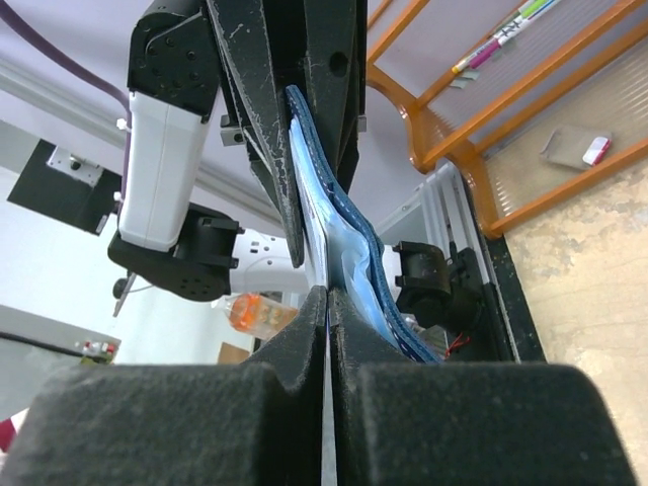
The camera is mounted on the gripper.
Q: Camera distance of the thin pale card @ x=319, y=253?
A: It's about 0.138 metres away.
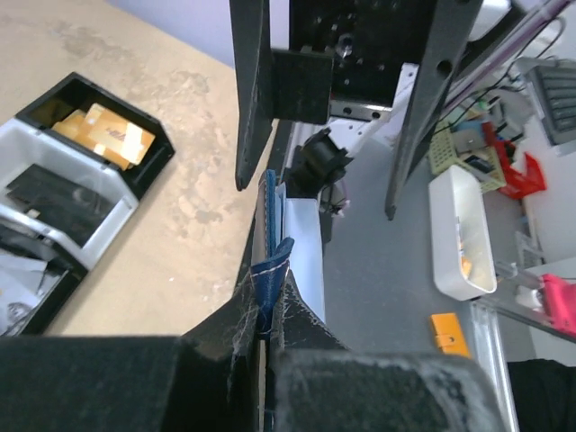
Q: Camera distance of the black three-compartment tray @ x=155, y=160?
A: It's about 0.556 metres away.
